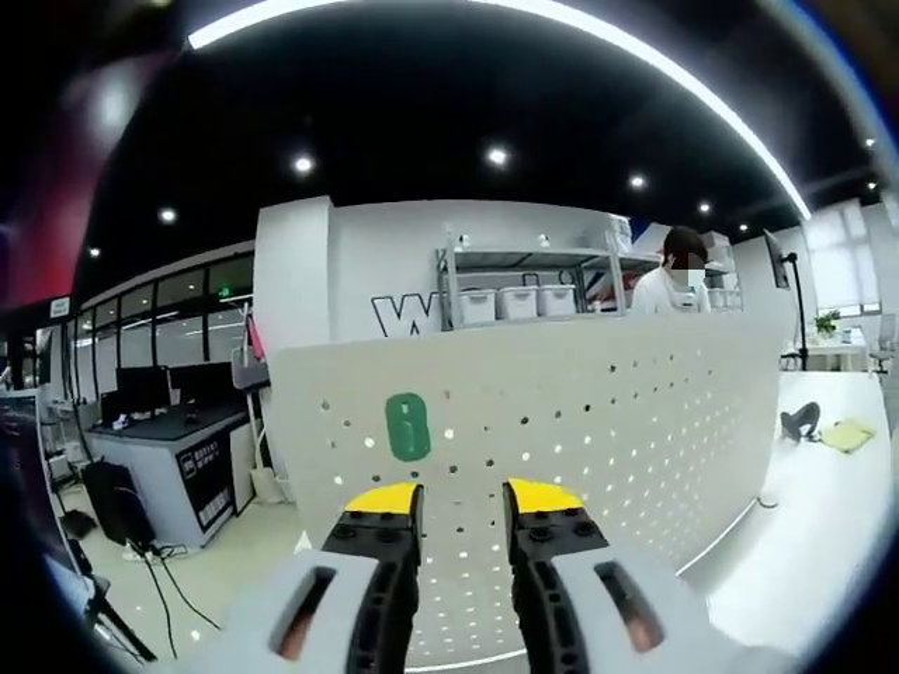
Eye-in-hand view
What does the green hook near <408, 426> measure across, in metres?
About 0.026m, judging by the image.
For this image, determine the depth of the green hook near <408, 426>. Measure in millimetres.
The camera is 180mm from the green hook near <408, 426>.
